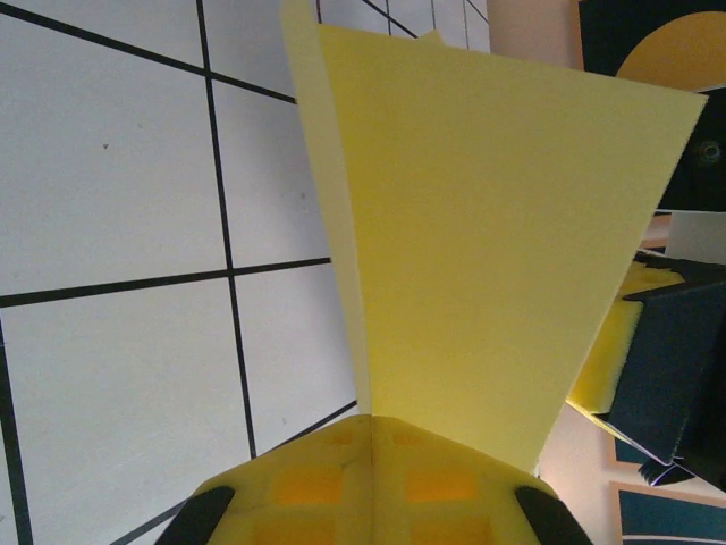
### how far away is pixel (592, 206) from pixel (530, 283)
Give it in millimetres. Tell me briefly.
About 23 mm.

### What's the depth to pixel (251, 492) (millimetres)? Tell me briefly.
Estimated at 63 mm.

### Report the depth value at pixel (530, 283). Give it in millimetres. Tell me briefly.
The camera is 111 mm from pixel (530, 283).

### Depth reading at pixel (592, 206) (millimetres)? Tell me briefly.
Close to 106 mm.

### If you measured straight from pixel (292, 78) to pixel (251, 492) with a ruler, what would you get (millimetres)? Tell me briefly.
It comes to 259 mm.

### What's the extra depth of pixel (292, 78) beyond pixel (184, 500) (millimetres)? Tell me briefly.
Something like 73 mm.

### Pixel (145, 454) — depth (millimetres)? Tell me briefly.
Estimated at 187 mm.

